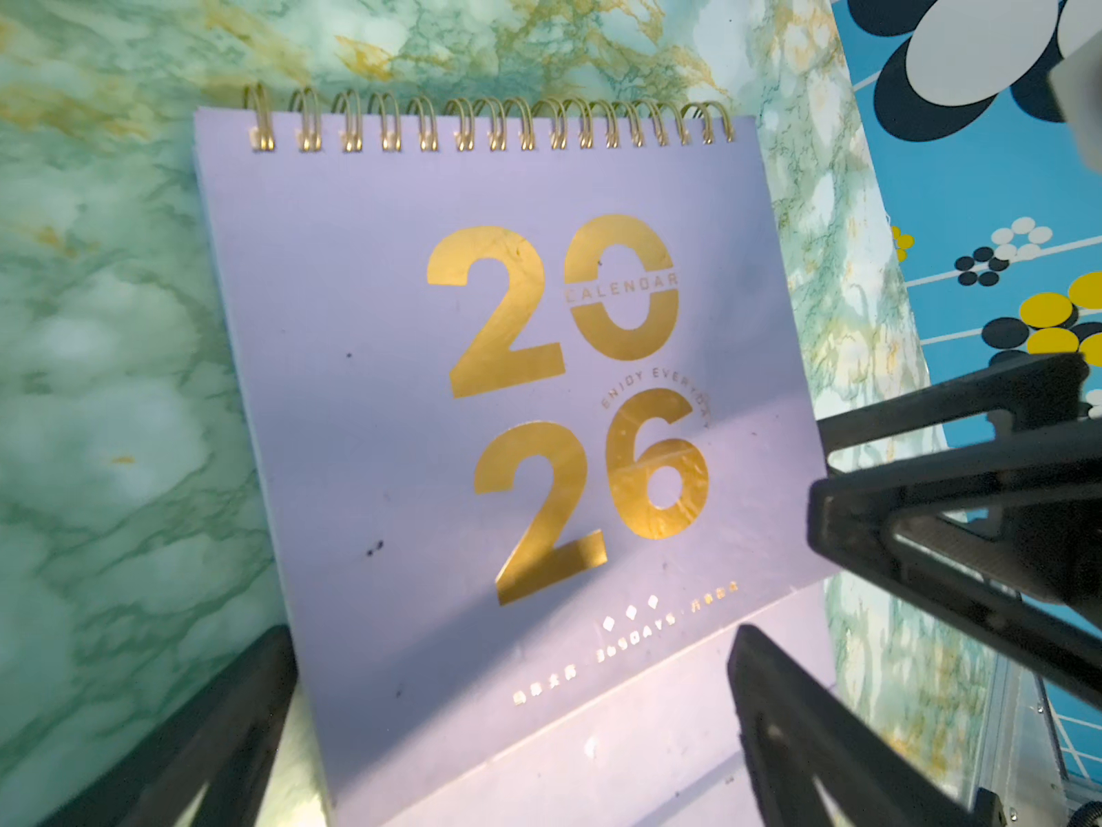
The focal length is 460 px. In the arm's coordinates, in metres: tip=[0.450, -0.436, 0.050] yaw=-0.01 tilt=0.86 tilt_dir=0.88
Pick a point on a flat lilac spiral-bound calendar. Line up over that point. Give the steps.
Flat lilac spiral-bound calendar: at (465, 429)
Going straight down, the gripper lands at: (473, 634)
Offset right in the picture ≈ -0.004 m
Offset up in the picture ≈ 0.043 m
Picture right, in the arm's axes = (cos(yaw), sin(yaw)) = (cos(-0.01), sin(-0.01)) = (1.000, -0.010)
Picture up, in the arm's axes = (-sin(yaw), cos(yaw)) = (0.010, 1.000)
Move = offset right × picture right + offset up × picture up = -0.004 × (1.000, -0.010) + 0.043 × (0.010, 1.000) = (-0.004, 0.043) m
Goal = tip + move = (0.450, -0.436) + (-0.004, 0.043) = (0.446, -0.393) m
Distance to move = √((-0.004)² + 0.043²) = 0.043 m
Lined up before moving (within 0.02 m)? 0.043 ≥ 0.02, so no
